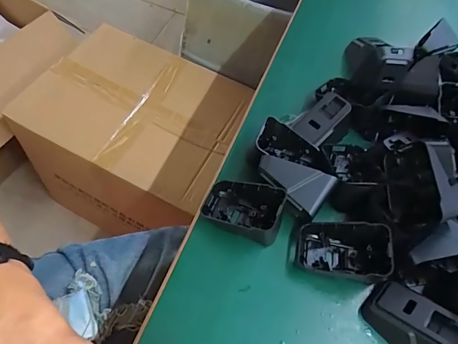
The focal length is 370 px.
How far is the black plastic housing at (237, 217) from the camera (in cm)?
31.7
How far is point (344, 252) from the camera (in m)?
0.28
